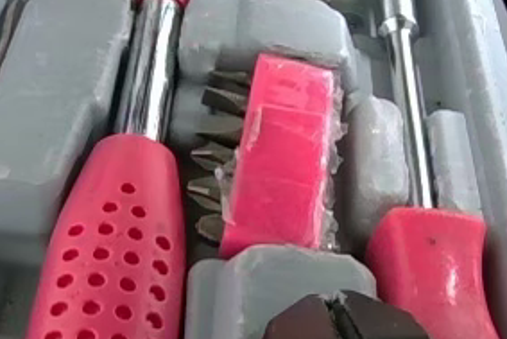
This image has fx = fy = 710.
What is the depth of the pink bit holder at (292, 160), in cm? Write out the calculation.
Actual size ≈ 1.8 cm
Endpoints: (236, 154), (334, 166)
Size in the image = sqrt((334 - 236)^2 + (166 - 154)^2) = 99 px
Depth = focal length * actual size / size in the image = 710 * 1.8 / 99 = 12.9 cm
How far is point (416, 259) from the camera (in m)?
0.117
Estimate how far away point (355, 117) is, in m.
0.141
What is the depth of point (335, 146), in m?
0.138
